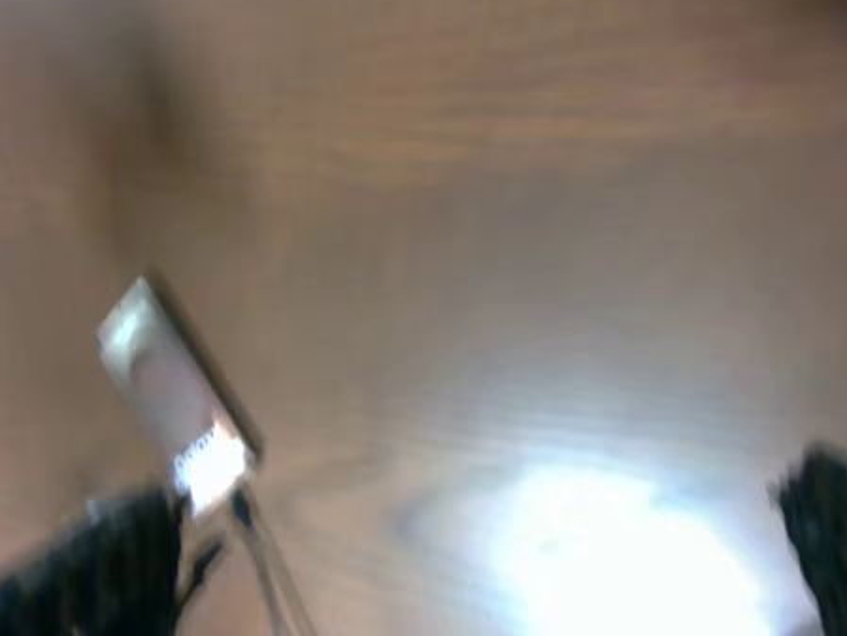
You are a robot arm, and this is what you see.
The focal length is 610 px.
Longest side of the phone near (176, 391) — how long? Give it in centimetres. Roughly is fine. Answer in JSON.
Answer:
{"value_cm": 18}
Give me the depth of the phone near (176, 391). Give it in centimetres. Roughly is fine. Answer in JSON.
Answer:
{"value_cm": 45}
